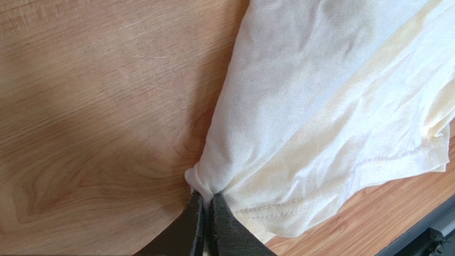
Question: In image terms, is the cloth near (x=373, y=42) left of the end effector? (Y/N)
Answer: N

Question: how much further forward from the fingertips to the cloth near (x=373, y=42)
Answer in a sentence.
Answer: The gripper's remaining advance to be level with the cloth near (x=373, y=42) is 6.5 centimetres.

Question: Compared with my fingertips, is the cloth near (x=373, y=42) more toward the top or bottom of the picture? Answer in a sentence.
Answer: The cloth near (x=373, y=42) is closer to the top edge than the fingertips.

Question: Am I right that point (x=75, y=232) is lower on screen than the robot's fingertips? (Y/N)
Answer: Y.

